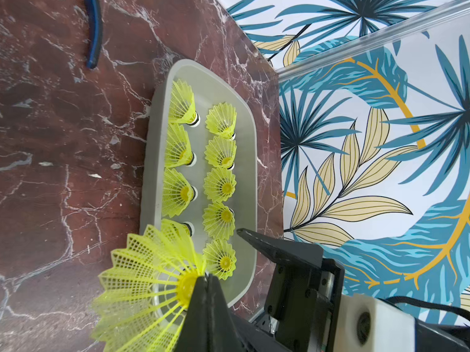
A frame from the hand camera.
Does the neon yellow-green shuttlecock seen at (218, 215) surpass 20 mm in width? Yes
Looking at this photo, what's the depth of the grey tray seen at (211, 90)? No need to be exact. 376 mm
